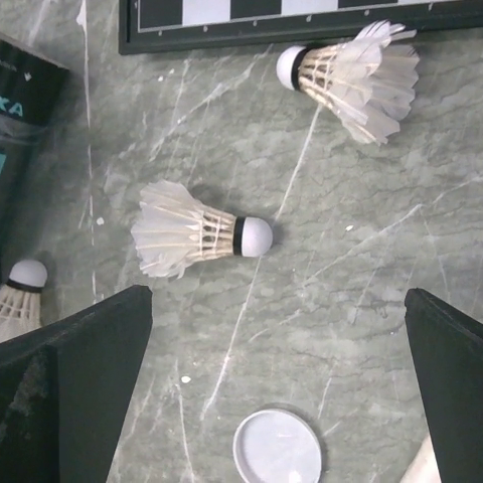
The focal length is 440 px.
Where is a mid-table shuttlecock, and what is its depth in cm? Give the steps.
Position in the image: (185, 233)
Opposite edges: (135, 222), (262, 255)
Size in the image = sqrt((262 - 135)^2 + (255 - 222)^2) = 131 px
Physical size: about 8.8 cm
Depth = focal length * physical size / size in the image = 440 * 8.8 / 131 = 29.6 cm
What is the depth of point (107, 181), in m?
0.346
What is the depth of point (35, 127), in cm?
32.8
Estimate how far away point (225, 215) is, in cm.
28.7
